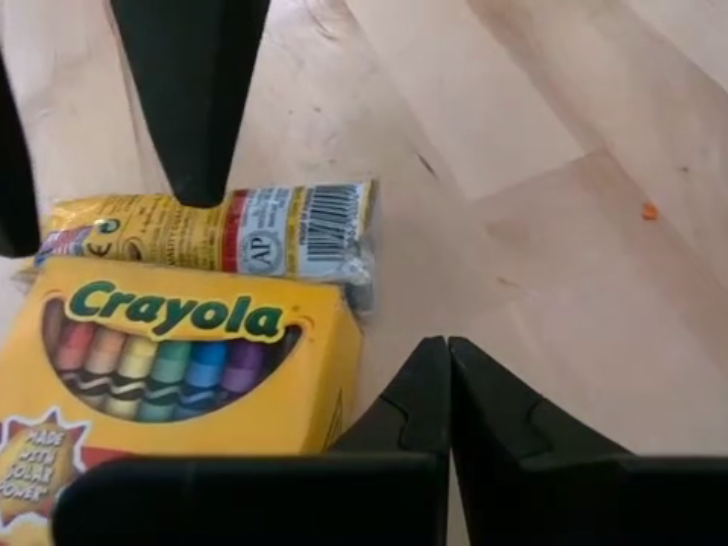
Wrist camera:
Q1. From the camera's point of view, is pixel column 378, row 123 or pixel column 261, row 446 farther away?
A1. Pixel column 378, row 123.

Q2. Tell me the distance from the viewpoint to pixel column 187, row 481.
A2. 3.5 cm.

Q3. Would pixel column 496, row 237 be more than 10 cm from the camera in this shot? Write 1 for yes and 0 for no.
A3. 1

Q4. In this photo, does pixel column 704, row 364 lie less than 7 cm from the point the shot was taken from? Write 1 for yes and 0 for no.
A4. 0

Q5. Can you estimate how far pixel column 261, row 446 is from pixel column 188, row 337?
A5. 2.8 cm.

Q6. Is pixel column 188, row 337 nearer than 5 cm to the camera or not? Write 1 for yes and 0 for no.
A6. 0

